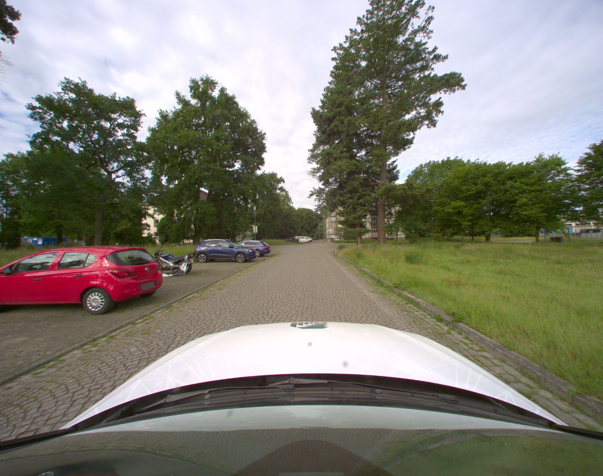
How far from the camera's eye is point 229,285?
7.49m

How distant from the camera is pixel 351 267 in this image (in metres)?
12.1

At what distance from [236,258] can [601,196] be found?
28588 mm

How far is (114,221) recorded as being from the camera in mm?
30575

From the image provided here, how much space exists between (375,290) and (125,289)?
21.0ft

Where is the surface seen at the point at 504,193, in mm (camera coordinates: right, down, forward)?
(25602, -5465, 29087)

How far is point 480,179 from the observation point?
97.9 feet

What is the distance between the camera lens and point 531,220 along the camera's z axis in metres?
27.6

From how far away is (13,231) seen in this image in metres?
32.8

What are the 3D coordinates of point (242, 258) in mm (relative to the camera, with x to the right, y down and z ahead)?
(-4286, 1474, 15261)

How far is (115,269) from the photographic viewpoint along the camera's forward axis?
16.5ft

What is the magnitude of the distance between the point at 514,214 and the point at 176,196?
47932 millimetres

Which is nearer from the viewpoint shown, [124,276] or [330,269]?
[124,276]

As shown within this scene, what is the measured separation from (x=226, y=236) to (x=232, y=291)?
55544 millimetres

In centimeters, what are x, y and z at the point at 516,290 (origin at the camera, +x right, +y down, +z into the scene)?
(517, 130, 553)

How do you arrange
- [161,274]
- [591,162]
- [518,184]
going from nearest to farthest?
[161,274] → [591,162] → [518,184]

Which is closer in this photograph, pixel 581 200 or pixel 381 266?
pixel 381 266

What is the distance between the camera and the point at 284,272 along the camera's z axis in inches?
405

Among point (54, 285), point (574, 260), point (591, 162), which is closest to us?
point (54, 285)

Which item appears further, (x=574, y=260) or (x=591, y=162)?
(x=591, y=162)

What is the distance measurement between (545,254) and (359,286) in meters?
13.6

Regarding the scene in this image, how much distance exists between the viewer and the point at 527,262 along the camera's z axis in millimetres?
10490

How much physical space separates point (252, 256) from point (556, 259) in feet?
54.4
